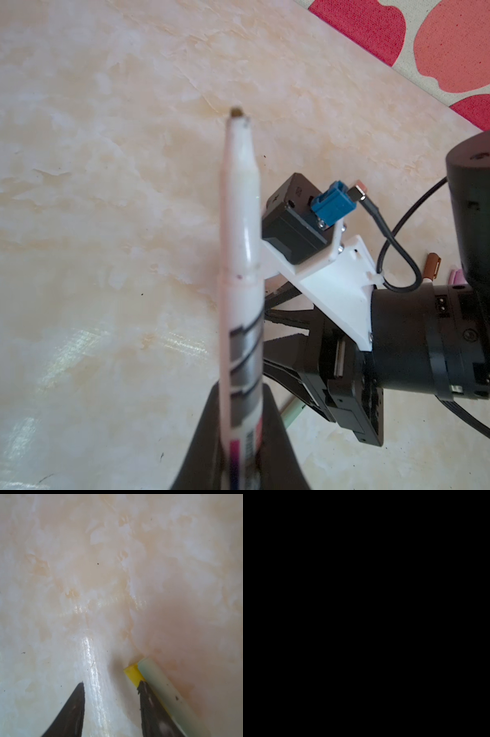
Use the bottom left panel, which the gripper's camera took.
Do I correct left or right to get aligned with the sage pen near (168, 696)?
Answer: Right.
